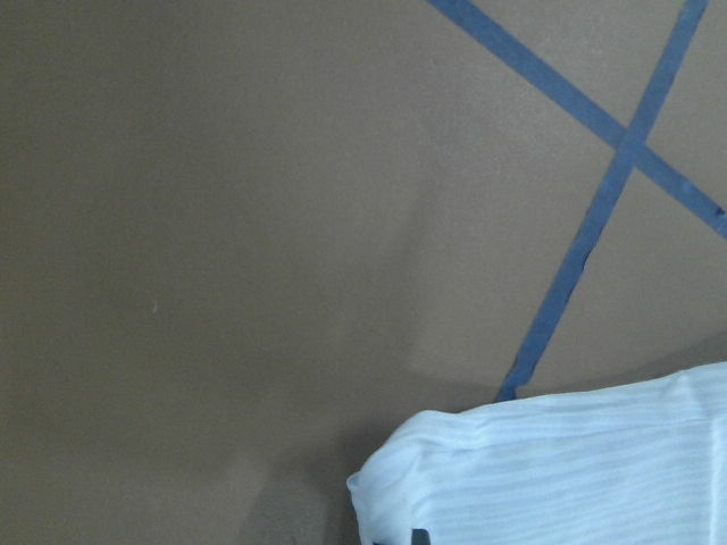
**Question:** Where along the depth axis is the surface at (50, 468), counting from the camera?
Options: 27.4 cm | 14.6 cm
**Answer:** 14.6 cm

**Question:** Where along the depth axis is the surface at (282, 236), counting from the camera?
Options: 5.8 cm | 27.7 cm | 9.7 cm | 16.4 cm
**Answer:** 16.4 cm

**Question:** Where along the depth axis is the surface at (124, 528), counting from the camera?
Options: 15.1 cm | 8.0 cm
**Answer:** 15.1 cm

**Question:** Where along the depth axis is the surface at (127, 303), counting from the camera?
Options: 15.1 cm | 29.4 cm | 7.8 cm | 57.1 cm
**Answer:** 15.1 cm

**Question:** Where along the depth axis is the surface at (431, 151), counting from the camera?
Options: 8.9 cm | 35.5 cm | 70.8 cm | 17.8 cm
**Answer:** 17.8 cm

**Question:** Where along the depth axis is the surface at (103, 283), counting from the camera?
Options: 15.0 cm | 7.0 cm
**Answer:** 15.0 cm

